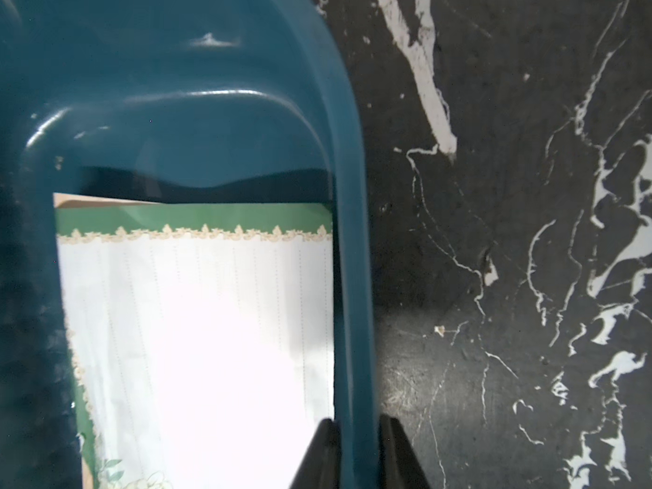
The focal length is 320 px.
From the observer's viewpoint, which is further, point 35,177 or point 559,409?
point 35,177

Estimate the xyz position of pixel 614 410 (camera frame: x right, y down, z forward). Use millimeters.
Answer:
(123, 66, 119)

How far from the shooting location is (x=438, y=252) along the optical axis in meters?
0.124

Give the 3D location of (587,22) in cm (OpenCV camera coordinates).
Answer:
(9.2, -7.3, 10.3)

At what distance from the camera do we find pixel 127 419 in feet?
0.465

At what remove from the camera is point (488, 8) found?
10.9 cm

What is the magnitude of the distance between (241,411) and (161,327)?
45mm

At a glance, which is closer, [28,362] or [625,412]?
[625,412]

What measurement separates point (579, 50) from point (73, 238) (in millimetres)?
198

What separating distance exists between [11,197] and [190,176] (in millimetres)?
74

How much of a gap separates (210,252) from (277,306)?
3.1 cm

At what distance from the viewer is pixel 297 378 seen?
125mm

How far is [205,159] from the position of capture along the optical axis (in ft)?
0.433

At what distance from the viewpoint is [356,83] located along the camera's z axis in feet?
0.398

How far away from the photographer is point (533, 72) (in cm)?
10.9

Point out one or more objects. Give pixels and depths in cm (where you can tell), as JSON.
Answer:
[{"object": "storage box", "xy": [348, 213]}, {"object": "peach sheet", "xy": [70, 205], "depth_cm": 13.0}, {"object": "green-bordered sheet", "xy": [197, 334], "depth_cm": 13.0}]

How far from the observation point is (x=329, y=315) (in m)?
0.118
